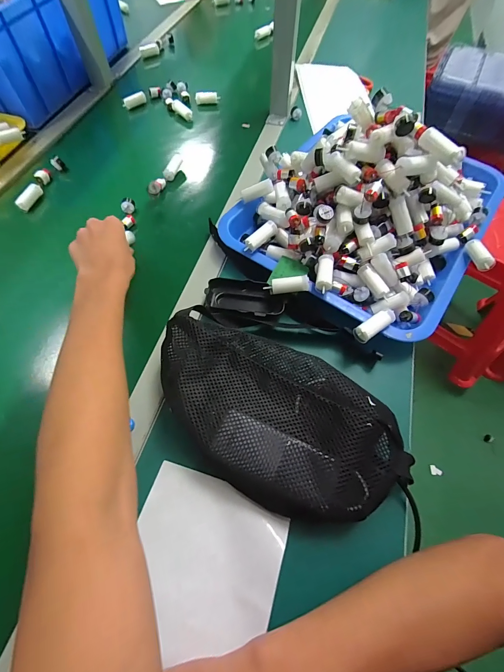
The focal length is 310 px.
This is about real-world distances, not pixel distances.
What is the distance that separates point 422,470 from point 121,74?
1674mm

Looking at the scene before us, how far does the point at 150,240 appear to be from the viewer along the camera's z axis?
0.524 meters

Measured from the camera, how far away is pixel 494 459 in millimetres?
1107

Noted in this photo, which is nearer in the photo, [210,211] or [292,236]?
[292,236]

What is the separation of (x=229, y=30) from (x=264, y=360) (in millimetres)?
1419

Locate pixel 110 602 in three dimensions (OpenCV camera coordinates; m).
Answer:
(-0.074, 0.139, 0.159)

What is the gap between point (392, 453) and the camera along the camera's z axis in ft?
0.995

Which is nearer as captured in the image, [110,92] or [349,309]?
[349,309]

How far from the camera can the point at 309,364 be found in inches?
13.29

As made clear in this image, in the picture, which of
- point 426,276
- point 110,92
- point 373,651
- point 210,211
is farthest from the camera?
point 110,92

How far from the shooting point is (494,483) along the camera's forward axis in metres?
1.111

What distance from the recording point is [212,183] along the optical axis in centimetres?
59.4

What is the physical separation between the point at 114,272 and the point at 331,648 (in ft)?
1.365

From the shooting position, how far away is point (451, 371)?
114.5 centimetres

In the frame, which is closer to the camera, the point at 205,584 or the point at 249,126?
the point at 205,584

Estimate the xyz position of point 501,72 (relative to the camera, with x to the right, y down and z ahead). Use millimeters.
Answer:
(945, -998, 1157)

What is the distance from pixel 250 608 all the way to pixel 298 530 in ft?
0.262

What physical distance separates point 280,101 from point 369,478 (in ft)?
2.495

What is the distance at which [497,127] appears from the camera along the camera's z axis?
1150 millimetres

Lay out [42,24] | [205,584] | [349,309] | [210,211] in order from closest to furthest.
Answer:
[205,584] < [349,309] < [210,211] < [42,24]

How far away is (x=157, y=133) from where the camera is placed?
781 mm

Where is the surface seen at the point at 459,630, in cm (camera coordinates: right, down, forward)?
(16.7, 23.6, 24.6)

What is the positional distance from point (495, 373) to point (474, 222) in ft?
3.244
